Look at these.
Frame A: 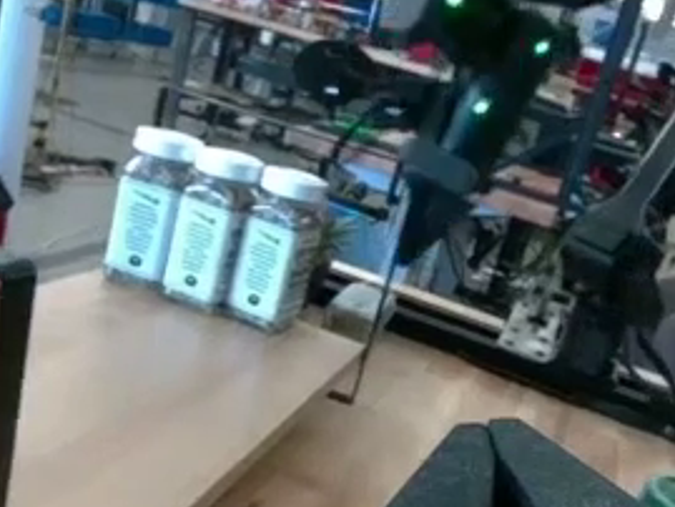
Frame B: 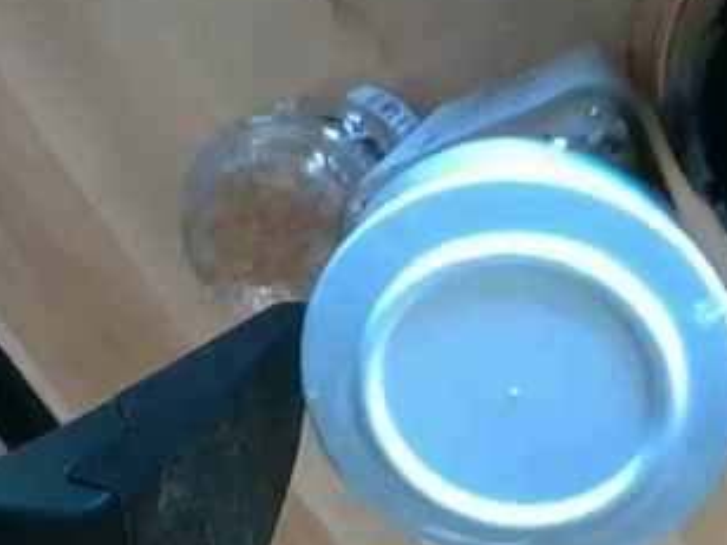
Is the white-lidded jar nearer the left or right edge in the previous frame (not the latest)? left
